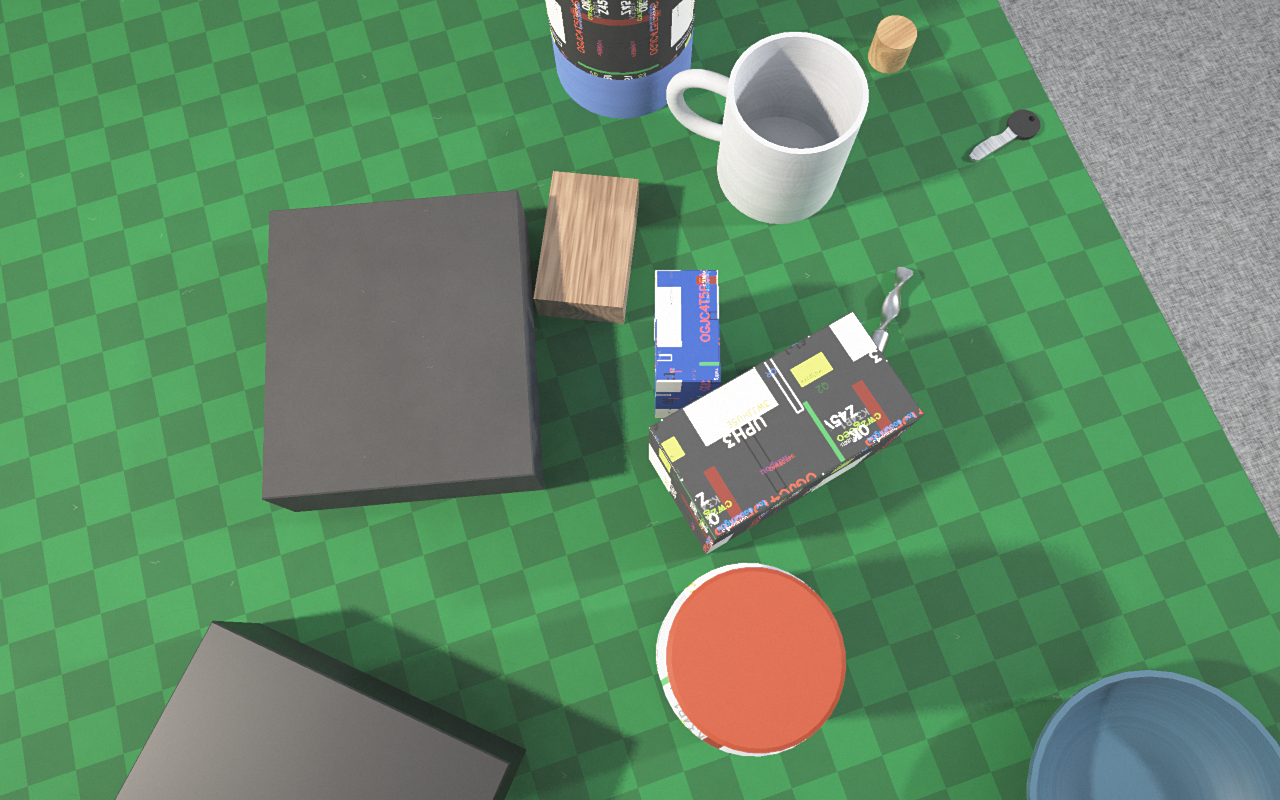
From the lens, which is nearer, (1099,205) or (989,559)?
(989,559)

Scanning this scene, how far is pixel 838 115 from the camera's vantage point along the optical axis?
52.2cm

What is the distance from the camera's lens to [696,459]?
16.75 inches

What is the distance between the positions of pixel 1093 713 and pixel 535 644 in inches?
11.52

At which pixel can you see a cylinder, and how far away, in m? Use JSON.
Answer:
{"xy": [892, 44], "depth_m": 0.548}

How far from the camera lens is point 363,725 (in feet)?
1.358

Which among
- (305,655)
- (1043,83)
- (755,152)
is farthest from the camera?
(1043,83)

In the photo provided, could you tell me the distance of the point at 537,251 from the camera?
54.0 centimetres

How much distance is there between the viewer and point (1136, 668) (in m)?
0.472

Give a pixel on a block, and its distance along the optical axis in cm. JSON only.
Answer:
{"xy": [587, 247], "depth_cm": 51.1}

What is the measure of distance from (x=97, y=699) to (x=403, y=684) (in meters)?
0.164

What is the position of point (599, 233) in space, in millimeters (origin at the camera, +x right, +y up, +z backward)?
(-24, 97, -514)

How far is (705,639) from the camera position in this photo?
1.127ft

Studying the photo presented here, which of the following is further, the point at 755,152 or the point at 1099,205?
the point at 1099,205

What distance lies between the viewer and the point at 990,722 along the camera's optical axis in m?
0.465

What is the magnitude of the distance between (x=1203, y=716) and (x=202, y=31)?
71.5 cm

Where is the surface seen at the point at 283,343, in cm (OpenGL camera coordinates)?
(-19.2, 3.0, -47.6)

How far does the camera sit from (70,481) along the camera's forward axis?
504 mm

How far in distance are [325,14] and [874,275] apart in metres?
0.398
